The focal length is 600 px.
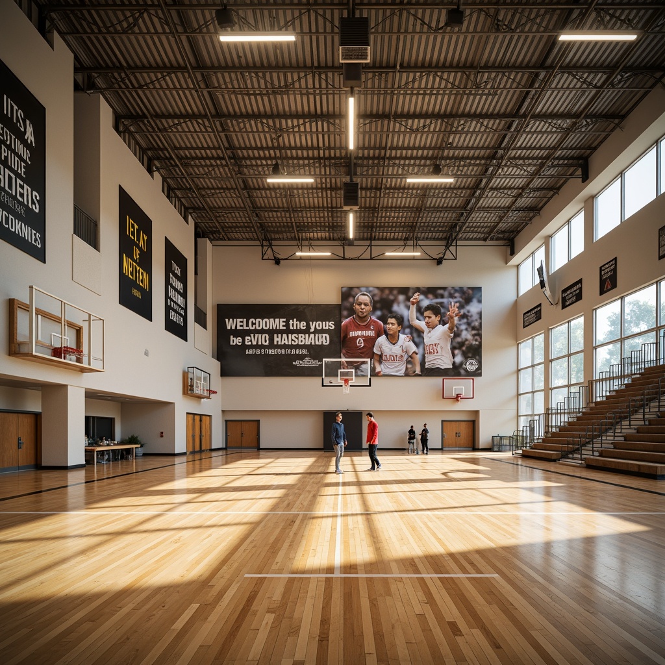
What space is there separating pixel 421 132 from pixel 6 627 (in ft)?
64.0

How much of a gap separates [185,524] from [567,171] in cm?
2253

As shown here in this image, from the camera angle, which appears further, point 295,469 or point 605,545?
point 295,469

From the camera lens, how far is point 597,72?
17719 millimetres

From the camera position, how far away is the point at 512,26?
1617 centimetres

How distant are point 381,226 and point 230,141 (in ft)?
39.6

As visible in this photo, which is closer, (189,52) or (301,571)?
(301,571)

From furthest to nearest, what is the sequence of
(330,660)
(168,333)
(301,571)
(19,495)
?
(168,333), (19,495), (301,571), (330,660)

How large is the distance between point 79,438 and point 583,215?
847 inches

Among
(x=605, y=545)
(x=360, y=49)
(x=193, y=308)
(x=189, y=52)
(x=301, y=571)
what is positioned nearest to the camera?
(x=301, y=571)

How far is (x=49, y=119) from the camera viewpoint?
1484 centimetres

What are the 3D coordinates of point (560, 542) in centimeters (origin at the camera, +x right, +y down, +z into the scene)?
(272, 250, 712)

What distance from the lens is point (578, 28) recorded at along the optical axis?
16219 millimetres

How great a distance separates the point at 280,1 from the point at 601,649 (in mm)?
15517

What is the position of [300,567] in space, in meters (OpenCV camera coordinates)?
(-0.32, 2.35, 5.96)

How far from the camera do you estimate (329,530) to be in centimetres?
804

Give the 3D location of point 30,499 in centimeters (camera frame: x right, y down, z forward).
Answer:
(-537, 296, 1064)

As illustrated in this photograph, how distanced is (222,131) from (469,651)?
19.9m

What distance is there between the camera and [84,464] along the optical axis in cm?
1770

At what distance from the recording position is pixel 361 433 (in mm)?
33438

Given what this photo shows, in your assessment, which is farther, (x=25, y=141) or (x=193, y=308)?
(x=193, y=308)

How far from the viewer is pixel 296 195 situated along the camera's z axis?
91.9 ft

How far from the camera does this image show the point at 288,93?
755 inches
